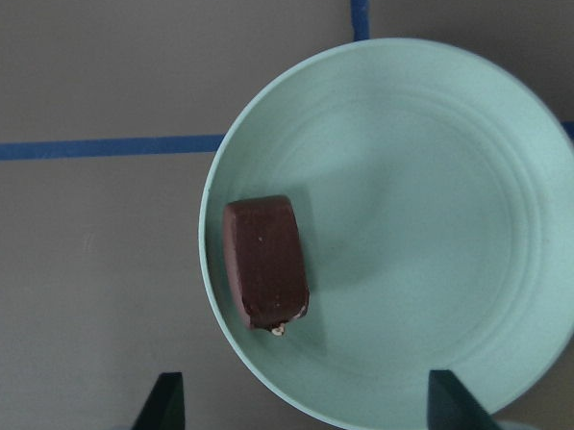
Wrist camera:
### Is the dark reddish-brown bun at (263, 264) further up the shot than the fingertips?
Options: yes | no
yes

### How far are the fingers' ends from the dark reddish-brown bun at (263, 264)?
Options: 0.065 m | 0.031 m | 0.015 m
0.065 m

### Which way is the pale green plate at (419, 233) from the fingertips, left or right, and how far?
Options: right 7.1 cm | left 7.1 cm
right 7.1 cm

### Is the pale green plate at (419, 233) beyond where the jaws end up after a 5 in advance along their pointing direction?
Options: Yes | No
No

